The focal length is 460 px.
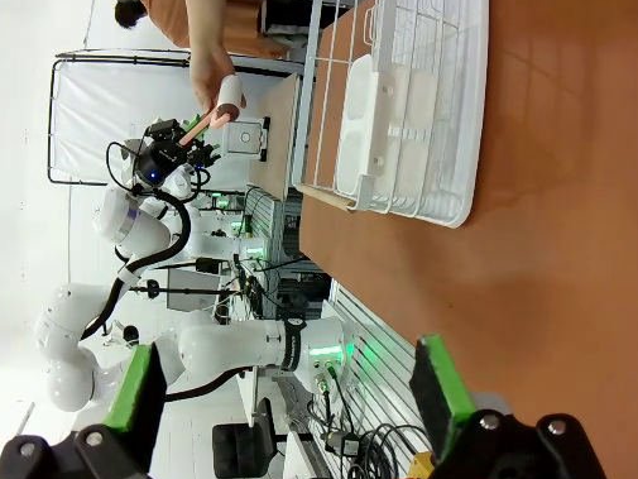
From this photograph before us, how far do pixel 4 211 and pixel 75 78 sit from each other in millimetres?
1100

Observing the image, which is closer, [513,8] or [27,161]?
[513,8]

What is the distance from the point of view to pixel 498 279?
19.31 inches

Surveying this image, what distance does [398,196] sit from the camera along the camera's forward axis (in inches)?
19.99

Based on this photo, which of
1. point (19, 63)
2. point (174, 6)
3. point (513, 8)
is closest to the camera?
point (513, 8)

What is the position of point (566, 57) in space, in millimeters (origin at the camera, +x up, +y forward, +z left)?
(181, 389, -251)

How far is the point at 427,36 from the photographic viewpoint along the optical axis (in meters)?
0.642

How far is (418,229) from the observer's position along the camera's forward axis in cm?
68.8

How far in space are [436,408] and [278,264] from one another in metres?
1.752

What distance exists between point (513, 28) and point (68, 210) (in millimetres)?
3172

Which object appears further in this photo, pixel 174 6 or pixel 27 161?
pixel 27 161

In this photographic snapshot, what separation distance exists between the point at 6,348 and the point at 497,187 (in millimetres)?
3712

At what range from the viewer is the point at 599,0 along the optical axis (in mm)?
335

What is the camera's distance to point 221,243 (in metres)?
2.588

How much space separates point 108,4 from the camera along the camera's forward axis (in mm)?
2707

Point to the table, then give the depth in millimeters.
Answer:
[596, 180], 356 millimeters

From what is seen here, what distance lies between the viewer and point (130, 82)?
9.392 feet

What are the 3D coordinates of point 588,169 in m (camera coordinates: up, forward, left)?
(0.063, 0.367, -0.248)
